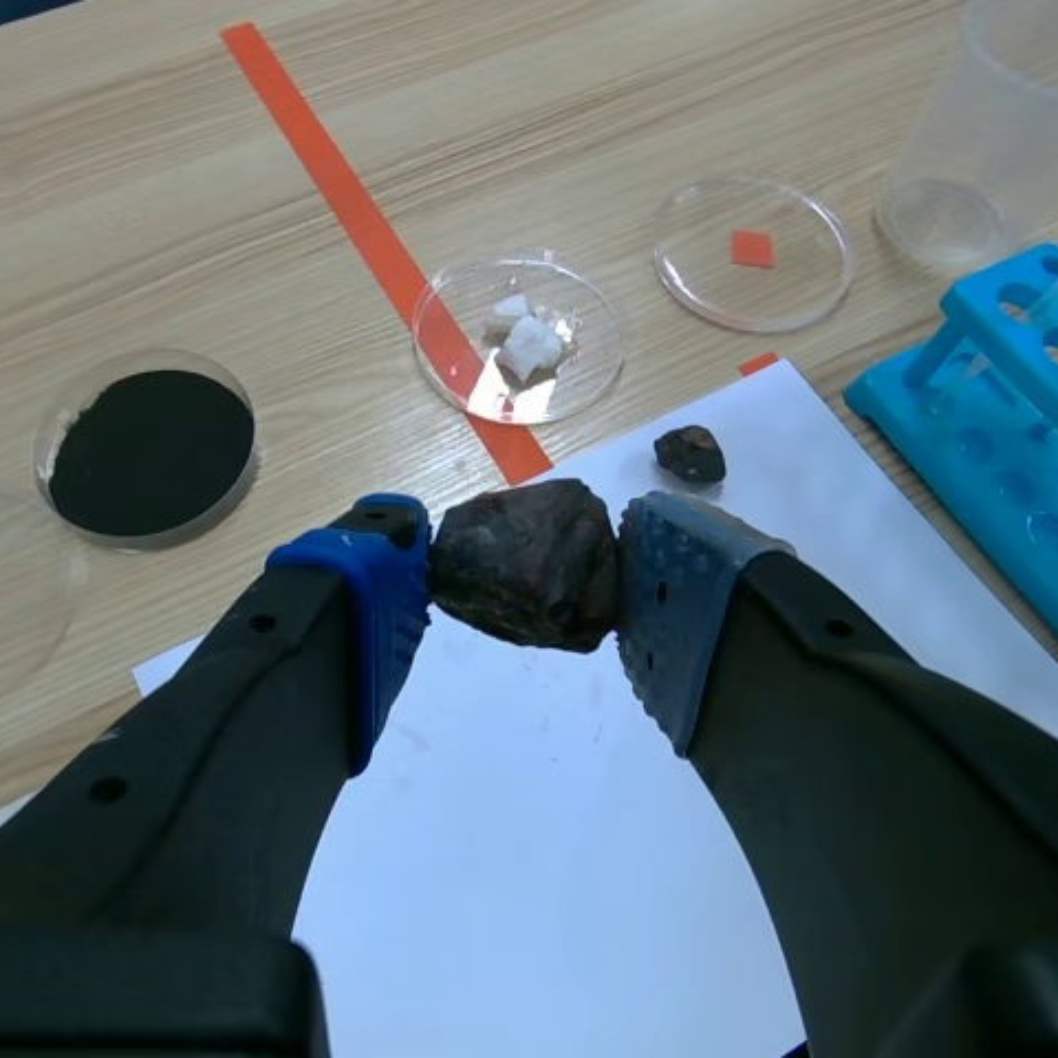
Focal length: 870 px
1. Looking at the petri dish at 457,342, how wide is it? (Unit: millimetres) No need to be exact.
91
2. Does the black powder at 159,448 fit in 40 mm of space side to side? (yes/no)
No.
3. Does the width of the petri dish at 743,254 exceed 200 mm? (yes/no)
No.
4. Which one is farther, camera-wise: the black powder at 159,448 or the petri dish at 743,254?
petri dish
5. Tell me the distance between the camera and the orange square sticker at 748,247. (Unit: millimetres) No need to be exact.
403
